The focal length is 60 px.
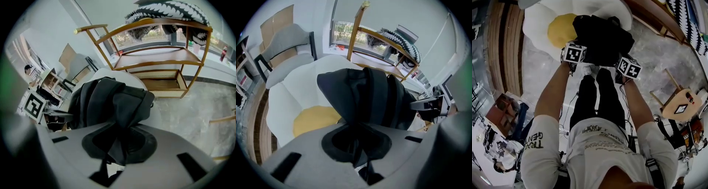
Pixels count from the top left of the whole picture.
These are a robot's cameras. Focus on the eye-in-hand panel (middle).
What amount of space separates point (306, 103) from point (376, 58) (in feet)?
2.790

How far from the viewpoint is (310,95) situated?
33.0 centimetres

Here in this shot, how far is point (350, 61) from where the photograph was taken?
35.7cm

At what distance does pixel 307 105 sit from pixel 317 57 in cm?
53.7

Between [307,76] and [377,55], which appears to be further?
[377,55]

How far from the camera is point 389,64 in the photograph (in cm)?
63.7

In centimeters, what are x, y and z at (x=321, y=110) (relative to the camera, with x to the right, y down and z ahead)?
(-24.6, 12.6, 37.9)

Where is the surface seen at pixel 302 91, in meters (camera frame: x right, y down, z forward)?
(-0.341, -0.018, 0.287)

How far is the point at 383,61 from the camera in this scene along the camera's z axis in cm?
62.1

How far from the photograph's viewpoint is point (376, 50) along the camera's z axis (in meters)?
0.704

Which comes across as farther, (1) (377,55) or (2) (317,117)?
(1) (377,55)

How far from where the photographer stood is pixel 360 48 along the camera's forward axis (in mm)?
677

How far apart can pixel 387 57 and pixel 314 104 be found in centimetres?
116.3

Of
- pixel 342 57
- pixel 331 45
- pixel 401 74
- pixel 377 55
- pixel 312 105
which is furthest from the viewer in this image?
pixel 377 55

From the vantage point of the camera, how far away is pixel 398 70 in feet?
1.913

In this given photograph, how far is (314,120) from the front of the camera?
319mm

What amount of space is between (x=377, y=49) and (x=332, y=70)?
833 millimetres
